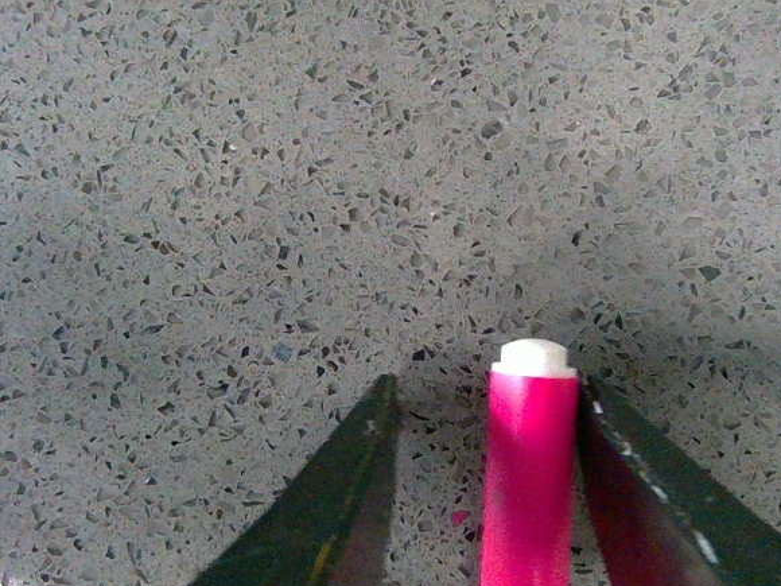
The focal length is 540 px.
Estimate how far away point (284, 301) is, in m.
0.11
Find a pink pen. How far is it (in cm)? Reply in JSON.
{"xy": [533, 385], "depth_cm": 8.8}
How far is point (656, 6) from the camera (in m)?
0.11
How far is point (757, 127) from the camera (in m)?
0.11
